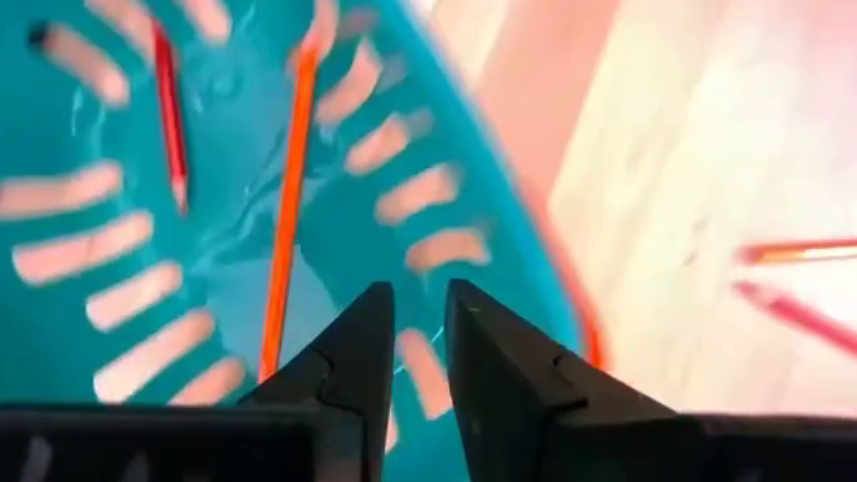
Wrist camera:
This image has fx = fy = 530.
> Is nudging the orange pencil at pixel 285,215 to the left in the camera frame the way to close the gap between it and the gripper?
no
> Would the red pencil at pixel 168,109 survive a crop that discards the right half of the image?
yes
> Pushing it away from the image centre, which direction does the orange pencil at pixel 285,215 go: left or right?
left
